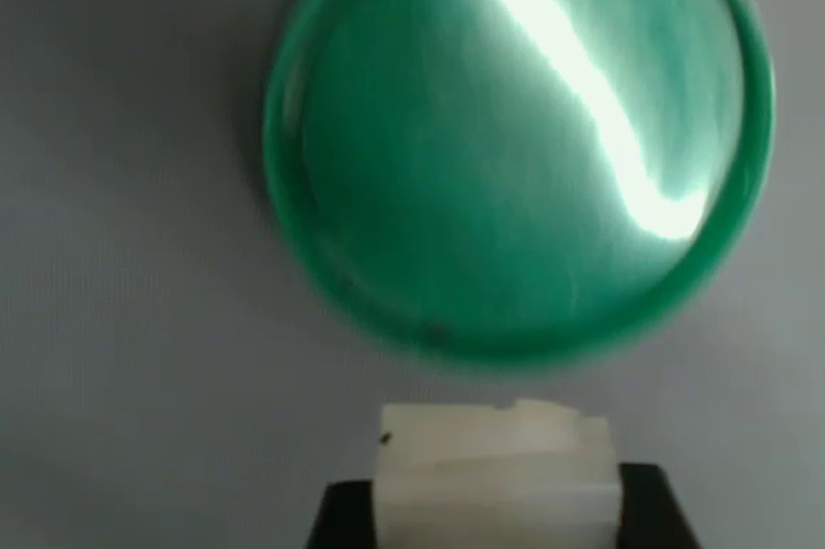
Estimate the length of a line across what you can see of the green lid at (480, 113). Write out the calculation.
Actual span ≈ 9.0 cm
Opposite edges: (269, 78), (765, 161)
Span in the image = √((765 − 269)² + (161 − 78)²) = 503 px
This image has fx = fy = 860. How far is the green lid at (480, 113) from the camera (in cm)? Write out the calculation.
Distance = focal length × actual span / span in the image = 860 × 9.0 / 503 = 15.4 cm
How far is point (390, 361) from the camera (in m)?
0.174
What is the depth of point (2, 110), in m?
0.149
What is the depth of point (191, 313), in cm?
16.7
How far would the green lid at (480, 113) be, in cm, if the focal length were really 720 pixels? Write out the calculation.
Distance = focal length × actual span / span in the image = 720 × 9.0 / 503 = 12.9 cm
